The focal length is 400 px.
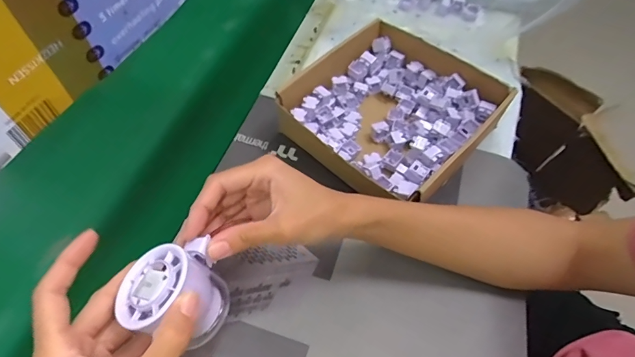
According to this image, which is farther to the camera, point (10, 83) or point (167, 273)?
point (167, 273)

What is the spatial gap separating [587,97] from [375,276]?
785 mm

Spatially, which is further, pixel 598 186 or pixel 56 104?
pixel 598 186

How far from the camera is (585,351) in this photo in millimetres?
489

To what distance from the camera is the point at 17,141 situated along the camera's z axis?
207 mm

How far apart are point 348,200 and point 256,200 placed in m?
0.077

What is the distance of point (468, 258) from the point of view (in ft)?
1.213

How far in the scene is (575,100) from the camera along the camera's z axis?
0.912 m

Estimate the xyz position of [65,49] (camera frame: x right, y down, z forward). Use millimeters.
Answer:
(-138, -71, 215)

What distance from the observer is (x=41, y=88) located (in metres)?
0.211

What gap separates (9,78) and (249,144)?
0.314 m

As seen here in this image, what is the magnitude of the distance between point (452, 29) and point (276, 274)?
1.615 feet

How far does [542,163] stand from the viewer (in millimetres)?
1137

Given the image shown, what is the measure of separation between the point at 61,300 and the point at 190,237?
85 mm

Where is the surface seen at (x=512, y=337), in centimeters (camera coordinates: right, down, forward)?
(18.7, 15.2, 38.1)

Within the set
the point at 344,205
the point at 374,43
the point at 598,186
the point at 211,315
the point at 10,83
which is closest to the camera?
the point at 10,83

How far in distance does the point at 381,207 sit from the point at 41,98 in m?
0.252

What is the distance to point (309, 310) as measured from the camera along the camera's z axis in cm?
38.4

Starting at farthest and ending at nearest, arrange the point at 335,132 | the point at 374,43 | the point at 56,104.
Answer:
the point at 374,43 → the point at 335,132 → the point at 56,104

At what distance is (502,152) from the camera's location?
50.2 centimetres

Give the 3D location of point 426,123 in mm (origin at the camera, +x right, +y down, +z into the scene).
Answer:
(137, -70, 498)

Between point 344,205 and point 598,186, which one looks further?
point 598,186

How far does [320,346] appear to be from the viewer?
367 mm
